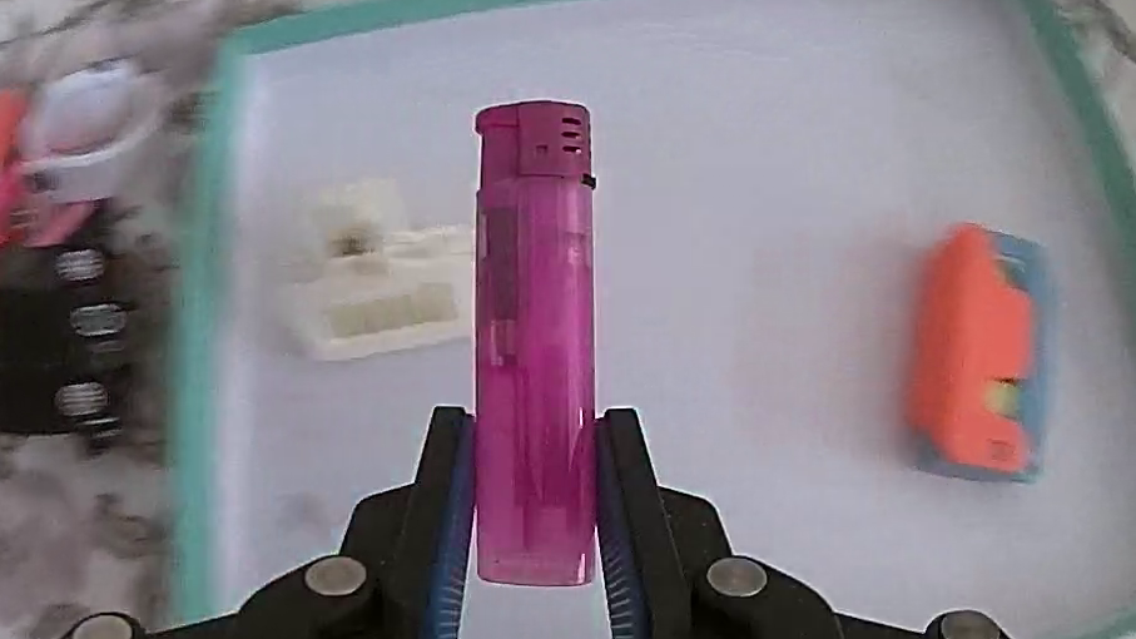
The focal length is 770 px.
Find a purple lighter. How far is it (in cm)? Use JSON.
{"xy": [535, 196], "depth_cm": 12.8}
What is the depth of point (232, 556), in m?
0.20
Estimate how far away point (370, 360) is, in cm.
22.7
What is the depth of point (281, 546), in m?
0.20
